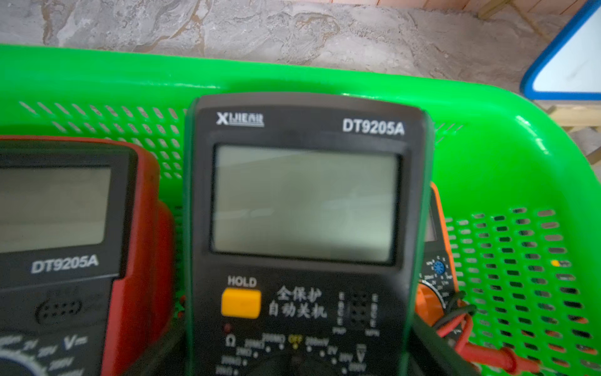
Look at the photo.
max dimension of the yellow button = 12 mm
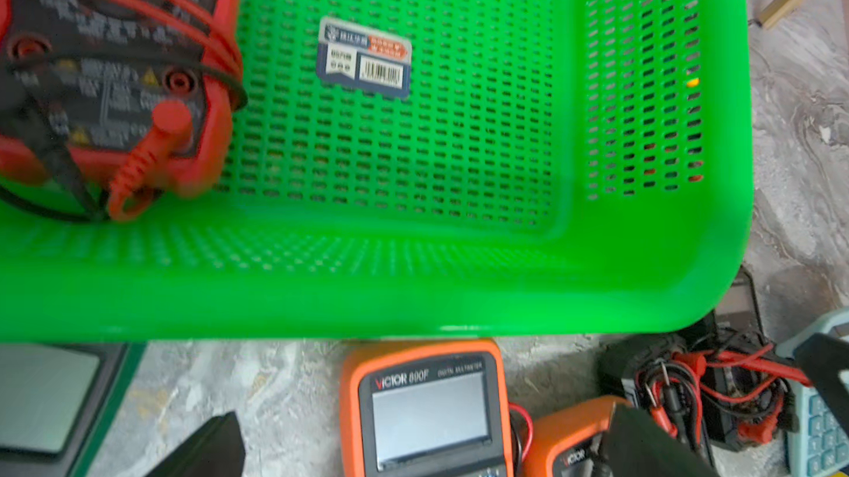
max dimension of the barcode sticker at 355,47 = 53 mm
